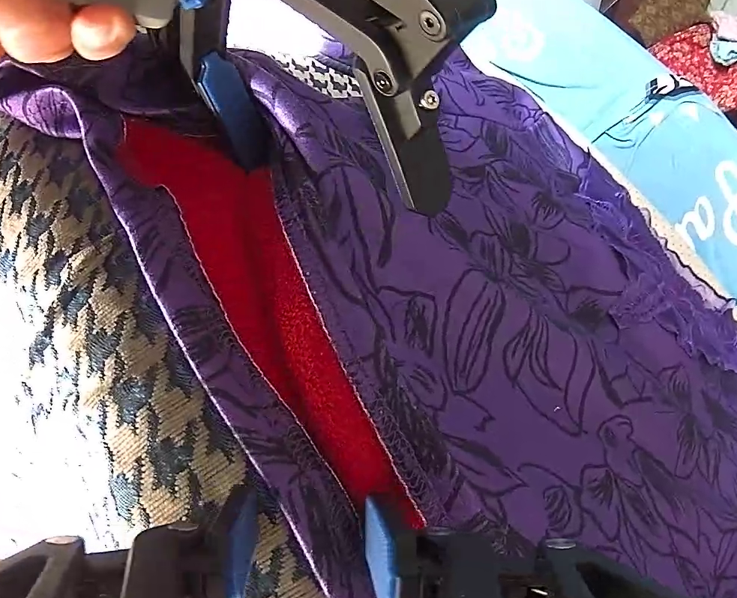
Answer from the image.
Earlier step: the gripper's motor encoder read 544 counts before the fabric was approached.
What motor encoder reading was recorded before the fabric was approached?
The recorded motor encoder reading was 544 counts.
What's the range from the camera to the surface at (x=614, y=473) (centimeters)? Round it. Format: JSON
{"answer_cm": 22}
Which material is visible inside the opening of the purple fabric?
A red, textured material
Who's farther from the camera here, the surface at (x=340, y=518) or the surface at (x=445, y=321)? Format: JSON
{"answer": "surface at (x=445, y=321)"}
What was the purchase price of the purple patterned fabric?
The photo cannot show what the purple fabric cost.
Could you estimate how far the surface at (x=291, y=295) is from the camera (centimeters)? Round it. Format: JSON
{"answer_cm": 18}
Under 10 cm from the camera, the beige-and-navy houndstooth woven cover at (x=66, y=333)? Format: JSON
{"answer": false}
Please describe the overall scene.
A purple fabric item with a dark floral line pattern is spread out, with an opening that reveals a red interior. Gripper jaws in black and blue are visible at the top and bottom of the view, and fingertips appear in the upper left corner. Houndstooth material lies on the left, and light blue material with white lettering is visible at the upper right.
